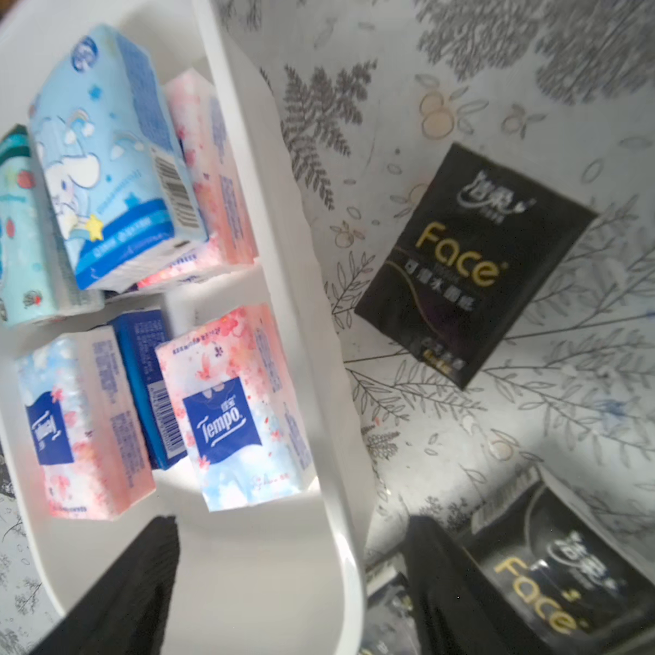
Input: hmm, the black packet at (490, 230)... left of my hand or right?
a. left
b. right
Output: b. right
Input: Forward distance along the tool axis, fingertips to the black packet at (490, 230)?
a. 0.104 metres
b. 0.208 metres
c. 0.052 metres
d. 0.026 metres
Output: c. 0.052 metres
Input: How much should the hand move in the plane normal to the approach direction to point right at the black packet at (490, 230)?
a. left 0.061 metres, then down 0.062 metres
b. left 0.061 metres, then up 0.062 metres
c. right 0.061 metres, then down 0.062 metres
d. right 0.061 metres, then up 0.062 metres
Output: d. right 0.061 metres, then up 0.062 metres
